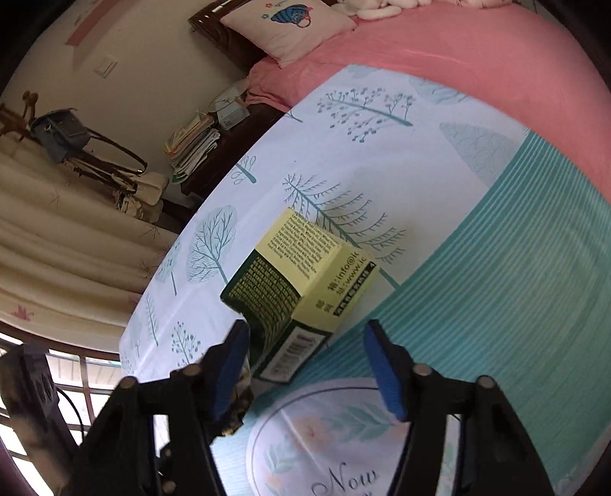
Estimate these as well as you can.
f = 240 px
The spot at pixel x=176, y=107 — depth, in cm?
The depth is 77.3 cm.

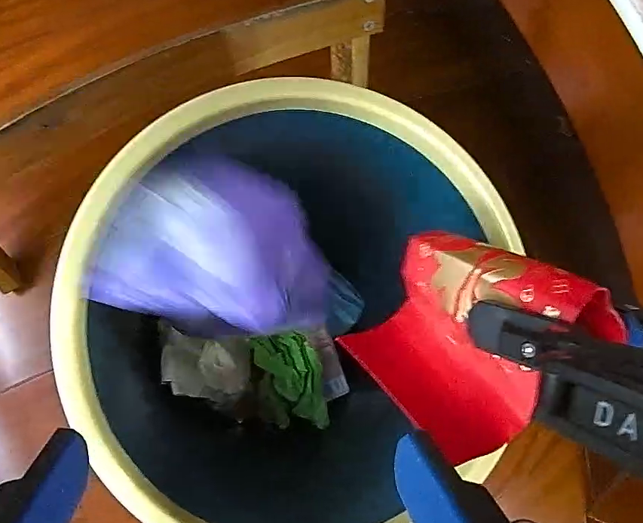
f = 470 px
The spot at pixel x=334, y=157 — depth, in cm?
The depth is 27.0 cm.

